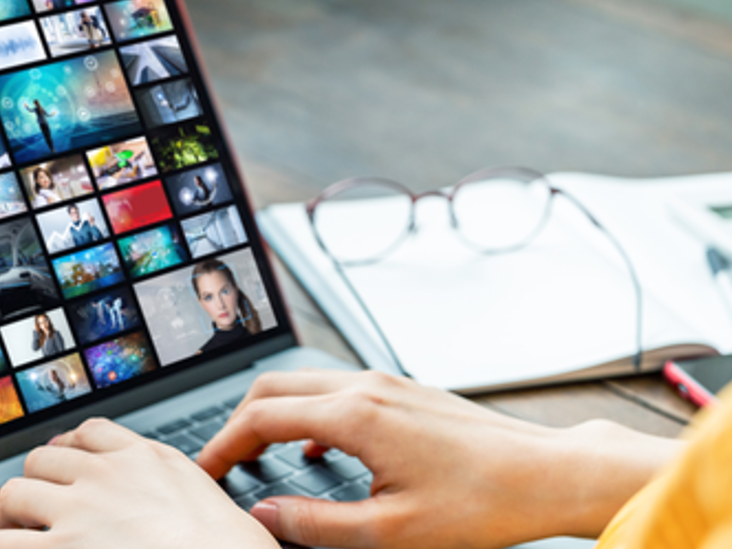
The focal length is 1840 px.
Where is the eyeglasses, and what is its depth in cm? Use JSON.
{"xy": [472, 223], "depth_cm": 93.2}
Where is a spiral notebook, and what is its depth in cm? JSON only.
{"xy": [534, 289], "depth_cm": 87.6}
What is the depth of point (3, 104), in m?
0.740
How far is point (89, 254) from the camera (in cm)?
75.0
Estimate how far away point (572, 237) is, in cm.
92.2
